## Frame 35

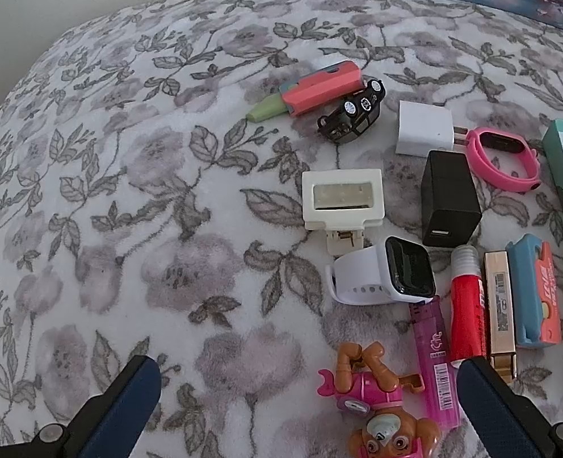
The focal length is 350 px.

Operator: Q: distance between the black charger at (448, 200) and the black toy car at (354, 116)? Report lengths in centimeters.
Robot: approximately 9.5 cm
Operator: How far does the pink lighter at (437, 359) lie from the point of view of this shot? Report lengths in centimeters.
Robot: approximately 16.7 cm
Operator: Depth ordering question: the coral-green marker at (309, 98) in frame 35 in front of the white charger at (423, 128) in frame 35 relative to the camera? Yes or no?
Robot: no
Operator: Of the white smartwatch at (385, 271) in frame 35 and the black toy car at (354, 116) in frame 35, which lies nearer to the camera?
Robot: the white smartwatch
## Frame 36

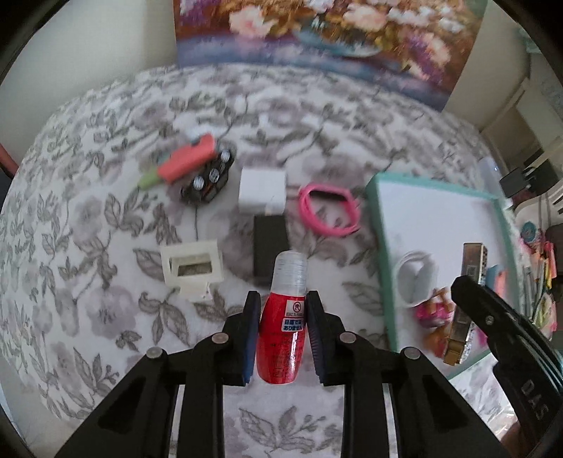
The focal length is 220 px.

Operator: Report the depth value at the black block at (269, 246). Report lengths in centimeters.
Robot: approximately 15.9 cm
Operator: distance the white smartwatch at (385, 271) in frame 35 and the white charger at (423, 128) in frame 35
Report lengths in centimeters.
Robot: approximately 12.6 cm
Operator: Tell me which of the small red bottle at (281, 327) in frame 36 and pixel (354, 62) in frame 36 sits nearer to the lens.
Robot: the small red bottle at (281, 327) in frame 36
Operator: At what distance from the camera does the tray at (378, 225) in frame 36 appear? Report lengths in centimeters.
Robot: approximately 19.3 cm
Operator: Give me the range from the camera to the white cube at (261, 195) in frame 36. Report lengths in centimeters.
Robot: approximately 18.6 cm
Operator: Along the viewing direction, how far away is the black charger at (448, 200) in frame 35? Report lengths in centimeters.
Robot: approximately 18.2 cm
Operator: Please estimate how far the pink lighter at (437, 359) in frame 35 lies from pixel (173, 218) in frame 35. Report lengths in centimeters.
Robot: approximately 20.5 cm
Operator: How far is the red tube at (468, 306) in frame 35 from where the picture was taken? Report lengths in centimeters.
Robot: approximately 16.8 cm
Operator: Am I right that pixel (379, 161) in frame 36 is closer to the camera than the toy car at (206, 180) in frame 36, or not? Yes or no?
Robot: no
